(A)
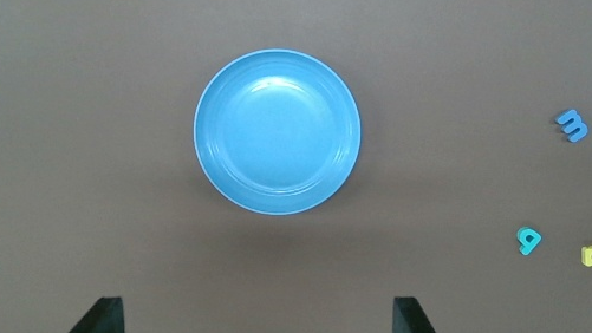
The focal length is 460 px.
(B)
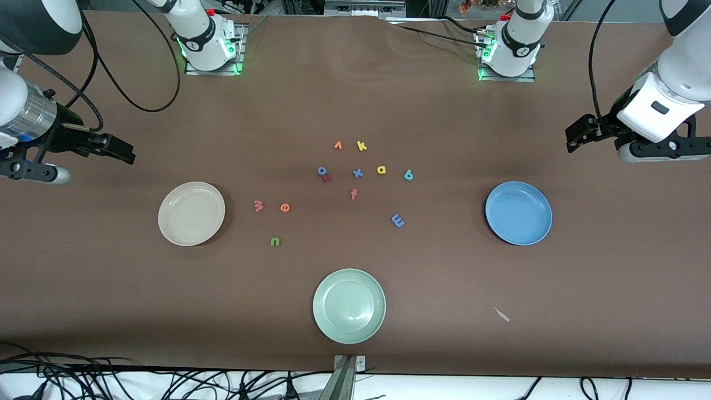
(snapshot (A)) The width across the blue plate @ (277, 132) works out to 19.8 centimetres.
